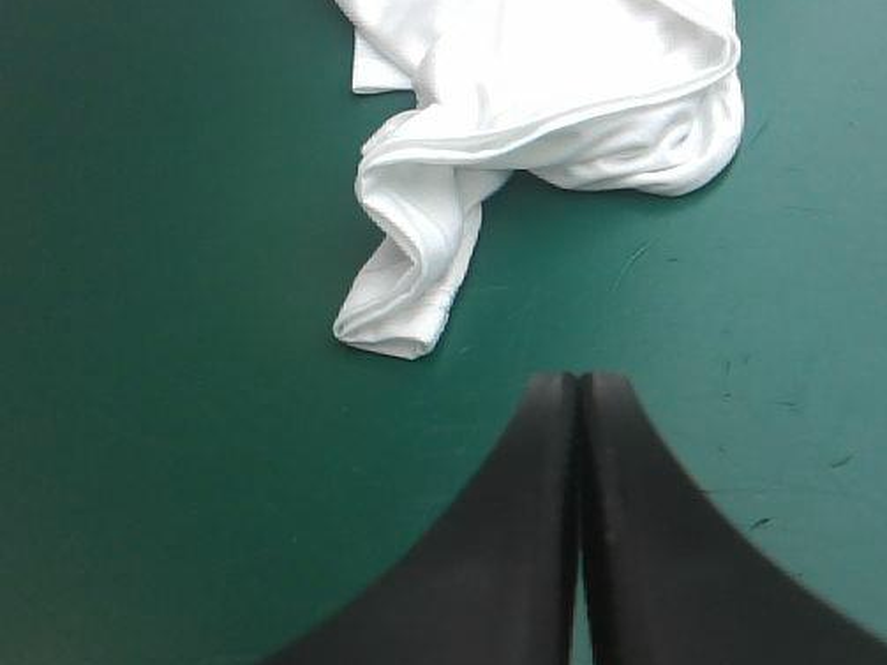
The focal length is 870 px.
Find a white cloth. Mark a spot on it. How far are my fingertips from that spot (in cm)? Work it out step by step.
Where the fingertips would meet: at (571, 436), depth ~ 12.2 cm
White cloth: at (515, 55), depth ~ 38.6 cm
Ahead = object depth - fingertip depth = 38.6 - 12.2 = 26.4 cm
Right of the fingertips ~ -2.2 cm
Down from the fingertips ~ -9.9 cm
Distance = sqrt(ahead**2 + right**2 + down**2) = sqrt(26.4**2 + (-2.2)**2 + (-9.9)**2) = 28.3 cm
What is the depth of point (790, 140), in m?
0.366
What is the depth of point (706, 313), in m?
0.309
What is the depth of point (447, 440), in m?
0.281
